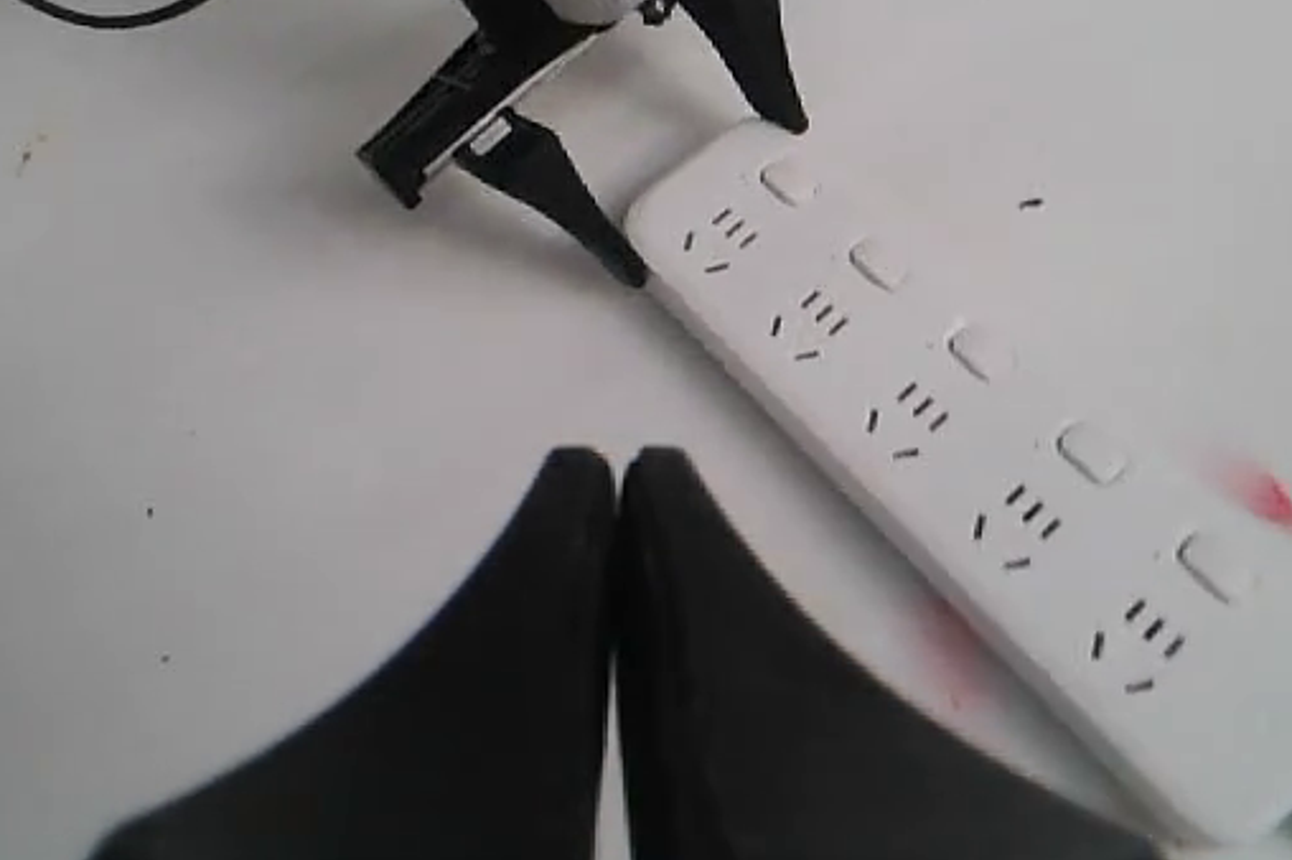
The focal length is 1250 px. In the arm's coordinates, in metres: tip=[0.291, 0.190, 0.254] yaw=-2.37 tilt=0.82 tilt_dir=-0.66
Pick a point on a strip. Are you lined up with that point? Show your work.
Strip: pixel (934, 433)
Going straight down, the gripper lands at: (716, 779)
Offset right in the image ~ 0.068 m
Offset up in the image ~ 0.093 m
Image right, in the arm's axes = (cos(yaw), sin(yaw)) = (cos(-2.37), sin(-2.37)) = (-0.717, -0.697)
Image up, in the arm's axes = (-sin(yaw), cos(yaw)) = (0.697, -0.717)
Move = offset right * image right + offset up * image up = 0.068 * (-0.717, -0.697) + 0.093 * (0.697, -0.717) = (0.016, -0.114) m
Target = tip + move = (0.291, 0.190) + (0.016, -0.114) = (0.307, 0.076) m
Length of the move = sqrt(0.016**2 + (-0.114)**2) = 0.115 m
Lined up (within 0.02 m)? 0.115 >= 0.02, so no
